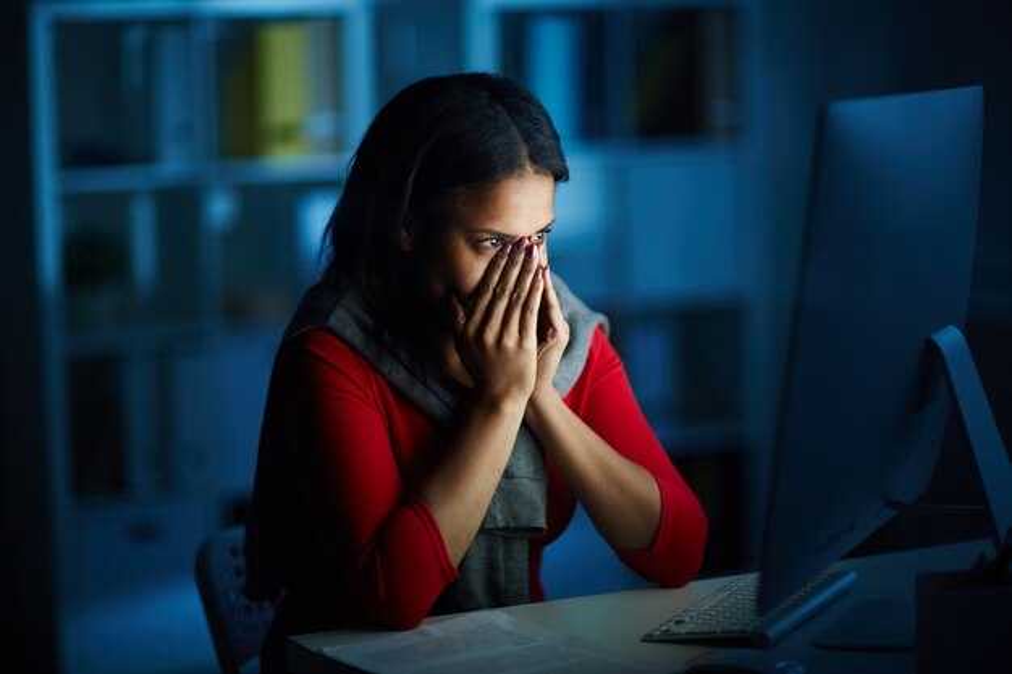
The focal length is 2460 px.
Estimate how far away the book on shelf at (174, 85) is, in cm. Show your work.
Edge pixels: (169, 25), (173, 162)
Actual size: about 27.4 cm
Size in pixels = sqrt((173 - 169)^2 + (162 - 25)^2) = 137 px
Depth = focal length * actual size / size in pixels = 2460 * 27.4 / 137 = 492.0 cm
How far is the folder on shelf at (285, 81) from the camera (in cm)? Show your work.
Edge pixels: (281, 21), (283, 156)
Actual size: about 27.8 cm
Size in pixels = sqrt((283 - 281)^2 + (156 - 21)^2) = 135 px
Depth = focal length * actual size / size in pixels = 2460 * 27.8 / 135 = 506.6 cm
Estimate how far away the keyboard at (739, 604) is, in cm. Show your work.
Edge pixels: (642, 640), (855, 573)
Actual size: about 25.9 cm
Size in pixels = sqrt((855 - 642)^2 + (640 - 573)^2) = 223 px
Depth = focal length * actual size / size in pixels = 2460 * 25.9 / 223 = 285.7 cm
